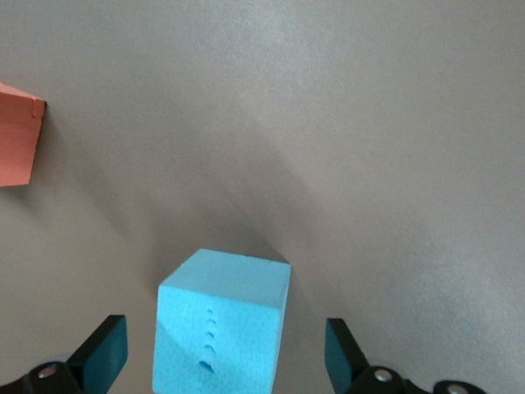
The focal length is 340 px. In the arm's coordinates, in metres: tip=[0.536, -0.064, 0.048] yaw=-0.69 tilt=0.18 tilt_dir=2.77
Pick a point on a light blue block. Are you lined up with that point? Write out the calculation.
Light blue block: pixel (222, 303)
Where the gripper would land: (226, 335)
Gap right in the image ≈ 0.000 m
Gap up in the image ≈ 0.020 m
Image right, in the arm's axes = (cos(yaw), sin(yaw)) = (cos(-0.69), sin(-0.69)) = (0.771, -0.637)
Image up, in the arm's axes = (-sin(yaw), cos(yaw)) = (0.637, 0.771)
Move = gap right × image right + gap up × image up = 0.000 × (0.771, -0.637) + 0.020 × (0.637, 0.771) = (0.013, 0.015) m
New position = tip + move = (0.536, -0.064) + (0.013, 0.015) = (0.549, -0.049) m
Length of the move = √(0.013² + 0.015²) = 0.01985 m
Lined up (within 0.02 m)? 0.01985 < 0.02, so yes
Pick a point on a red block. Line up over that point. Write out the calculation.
Red block: pixel (3, 115)
Where the gripper would land: (226, 335)
Gap right in the image ≈ -0.136 m
Gap up in the image ≈ 0.113 m
Image right, in the arm's axes = (cos(yaw), sin(yaw)) = (cos(-0.69), sin(-0.69)) = (0.771, -0.637)
Image up, in the arm's axes = (-sin(yaw), cos(yaw)) = (0.637, 0.771)
Move = gap right × image right + gap up × image up = -0.136 × (0.771, -0.637) + 0.113 × (0.637, 0.771) = (-0.033, 0.174) m
New position = tip + move = (0.536, -0.064) + (-0.033, 0.174) = (0.503, 0.110) m
Length of the move = √((-0.033)² + 0.174²) = 0.177 m
Lined up already (within 0.02 m)? 0.177 ≥ 0.02, so no
